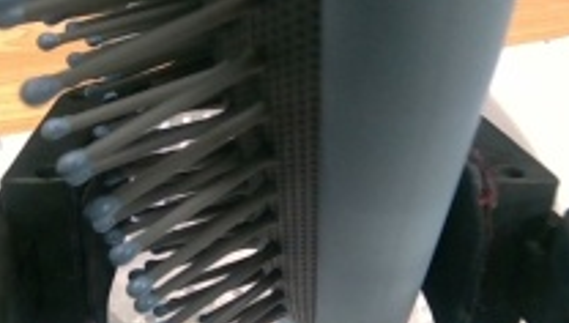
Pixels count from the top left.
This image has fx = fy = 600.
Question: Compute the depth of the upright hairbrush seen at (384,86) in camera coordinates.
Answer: approx. 2.7in

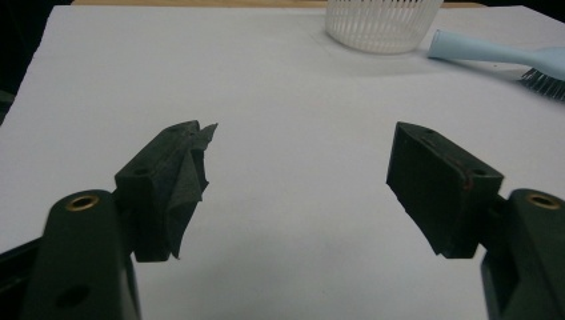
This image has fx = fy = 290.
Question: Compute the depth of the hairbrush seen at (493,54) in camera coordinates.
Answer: approx. 12.7in

